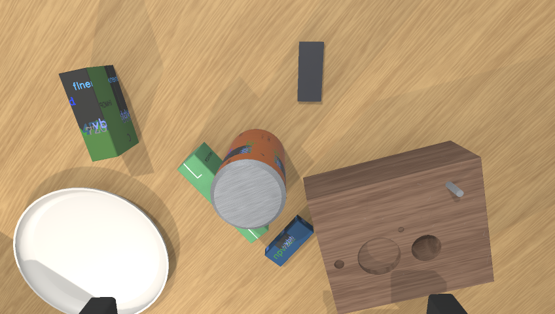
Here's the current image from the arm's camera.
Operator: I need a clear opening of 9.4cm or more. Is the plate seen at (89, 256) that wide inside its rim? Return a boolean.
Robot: True
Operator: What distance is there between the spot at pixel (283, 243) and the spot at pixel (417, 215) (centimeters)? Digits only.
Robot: 16.0
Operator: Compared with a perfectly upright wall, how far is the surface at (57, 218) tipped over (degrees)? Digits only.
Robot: 90
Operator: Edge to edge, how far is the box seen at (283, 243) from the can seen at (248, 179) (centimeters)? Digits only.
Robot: 5.9
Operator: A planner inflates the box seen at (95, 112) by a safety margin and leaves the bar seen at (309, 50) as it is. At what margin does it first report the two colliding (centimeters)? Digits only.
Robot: 19.2
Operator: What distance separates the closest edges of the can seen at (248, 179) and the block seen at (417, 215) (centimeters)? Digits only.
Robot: 2.9
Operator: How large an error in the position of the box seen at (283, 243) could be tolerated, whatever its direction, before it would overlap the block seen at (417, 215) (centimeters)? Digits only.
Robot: 0.4
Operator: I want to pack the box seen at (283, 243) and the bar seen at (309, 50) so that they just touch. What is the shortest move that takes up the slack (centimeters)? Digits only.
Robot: 14.2
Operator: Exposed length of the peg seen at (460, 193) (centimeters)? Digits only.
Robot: 2.3
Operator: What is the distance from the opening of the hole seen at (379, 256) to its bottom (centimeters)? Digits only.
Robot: 0.8
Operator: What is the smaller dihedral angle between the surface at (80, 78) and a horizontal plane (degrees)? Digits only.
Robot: 0
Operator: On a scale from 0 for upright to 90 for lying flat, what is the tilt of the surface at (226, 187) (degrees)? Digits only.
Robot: 90
